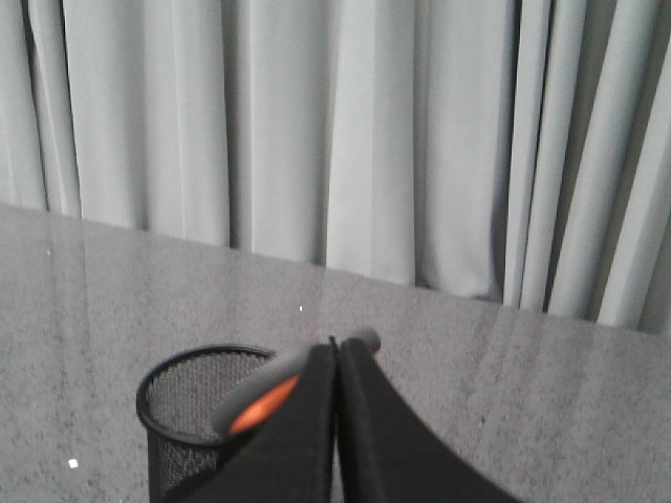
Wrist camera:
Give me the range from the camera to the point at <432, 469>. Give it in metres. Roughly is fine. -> 0.07 metres.
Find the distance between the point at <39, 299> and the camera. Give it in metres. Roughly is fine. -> 0.57 metres.
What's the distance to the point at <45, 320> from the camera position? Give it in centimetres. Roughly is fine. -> 53 centimetres.
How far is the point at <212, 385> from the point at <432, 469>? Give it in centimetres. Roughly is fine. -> 28 centimetres.
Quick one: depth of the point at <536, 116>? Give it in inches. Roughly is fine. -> 24 inches.
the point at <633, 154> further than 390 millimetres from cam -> Yes.
